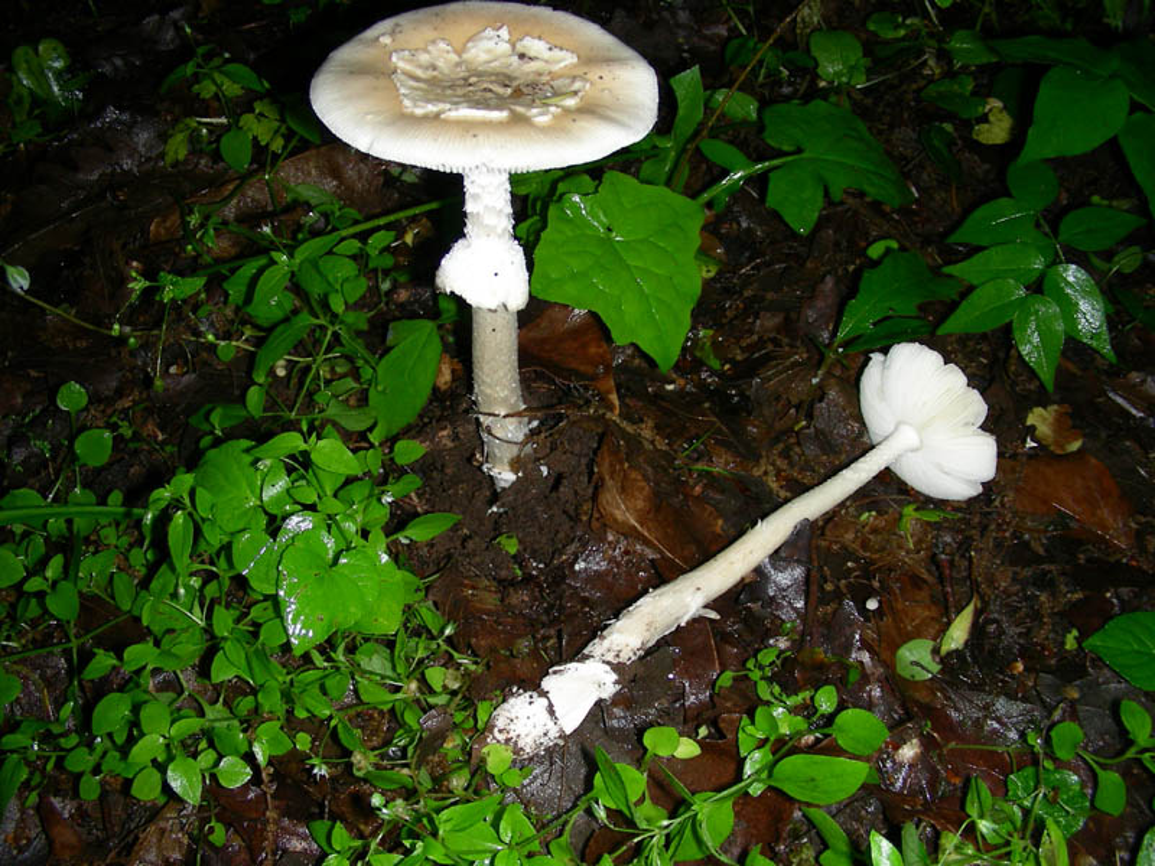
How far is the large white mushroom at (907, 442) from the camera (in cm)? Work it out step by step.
Edges: (522, 759), (946, 361)
True span ≈ 19.3 cm
Span in the image = √((946 - 522)² + (759 - 361)²) = 582 px
Focal length ≈ 1270 px
Distance from the camera = focal length · true span / span in the image = 1270 · 19.3 / 582 = 42.1 cm
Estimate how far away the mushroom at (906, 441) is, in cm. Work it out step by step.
Edges: (519, 758), (942, 357)
True span ≈ 19.3 cm
Span in the image = √((942 - 519)² + (758 - 357)²) = 583 px
Distance from the camera = focal length · true span / span in the image = 1270 · 19.3 / 583 = 42.0 cm
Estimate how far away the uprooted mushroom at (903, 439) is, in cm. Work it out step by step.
Edges: (521, 760), (946, 361)
True span ≈ 19.4 cm
Span in the image = √((946 - 521)² + (760 - 361)²) = 583 px
Distance from the camera = focal length · true span / span in the image = 1270 · 19.4 / 583 = 42.3 cm
